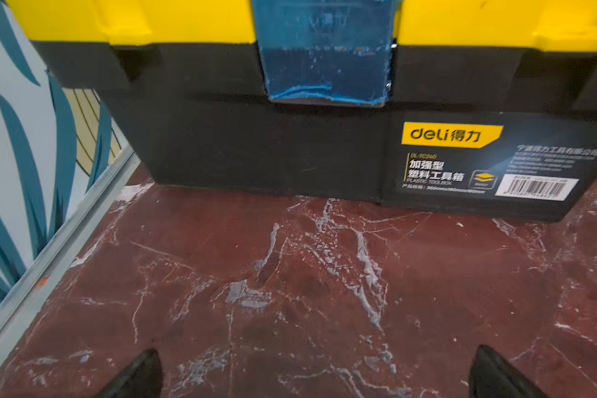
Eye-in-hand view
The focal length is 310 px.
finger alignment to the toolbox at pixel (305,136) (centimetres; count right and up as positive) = -0.6, 2.1
